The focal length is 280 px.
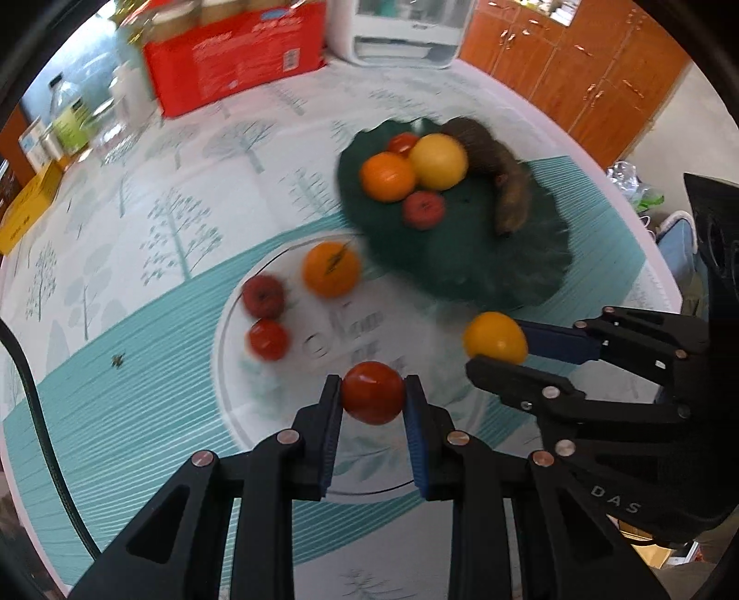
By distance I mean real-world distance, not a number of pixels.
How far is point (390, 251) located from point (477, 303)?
7.2cm

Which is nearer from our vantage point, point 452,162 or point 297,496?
point 297,496

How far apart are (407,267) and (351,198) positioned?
0.075 metres

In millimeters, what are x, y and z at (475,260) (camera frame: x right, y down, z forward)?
(91, -45, 227)

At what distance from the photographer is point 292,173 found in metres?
0.249

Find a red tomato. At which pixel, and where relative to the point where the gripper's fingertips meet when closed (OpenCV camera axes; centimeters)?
(372, 393), offset (0.2, -0.4, -2.4)

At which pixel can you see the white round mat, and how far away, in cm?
[308, 385], 18.2 cm

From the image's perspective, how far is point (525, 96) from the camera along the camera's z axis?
1254 millimetres

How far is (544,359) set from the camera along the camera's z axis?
20.9cm

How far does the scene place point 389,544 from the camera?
0.146 metres

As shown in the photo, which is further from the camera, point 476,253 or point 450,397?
point 476,253

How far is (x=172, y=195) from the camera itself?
22.7 centimetres

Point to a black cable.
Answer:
[42,443]

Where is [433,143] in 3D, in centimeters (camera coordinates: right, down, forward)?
(5.7, -14.8, 21.2)

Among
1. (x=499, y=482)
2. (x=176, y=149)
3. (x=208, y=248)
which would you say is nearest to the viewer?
(x=499, y=482)

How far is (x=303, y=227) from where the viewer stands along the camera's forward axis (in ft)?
0.744

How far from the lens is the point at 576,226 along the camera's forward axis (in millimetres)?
282

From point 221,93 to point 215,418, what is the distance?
44.6 centimetres

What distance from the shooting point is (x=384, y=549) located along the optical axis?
14.4 cm

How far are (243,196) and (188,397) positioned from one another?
0.182 m
